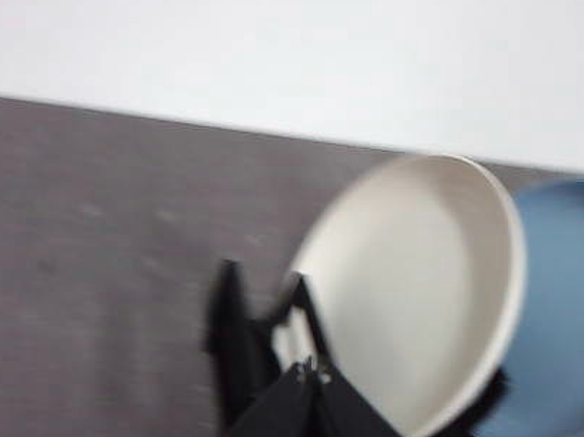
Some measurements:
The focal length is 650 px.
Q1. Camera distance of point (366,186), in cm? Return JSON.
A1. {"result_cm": 47.8}

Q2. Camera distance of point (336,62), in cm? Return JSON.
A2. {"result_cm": 76.9}

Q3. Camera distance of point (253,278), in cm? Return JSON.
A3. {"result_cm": 56.4}

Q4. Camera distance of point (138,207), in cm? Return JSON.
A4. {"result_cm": 60.8}

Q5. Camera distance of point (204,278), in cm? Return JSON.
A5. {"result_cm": 54.8}

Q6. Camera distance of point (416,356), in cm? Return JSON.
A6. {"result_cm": 40.2}

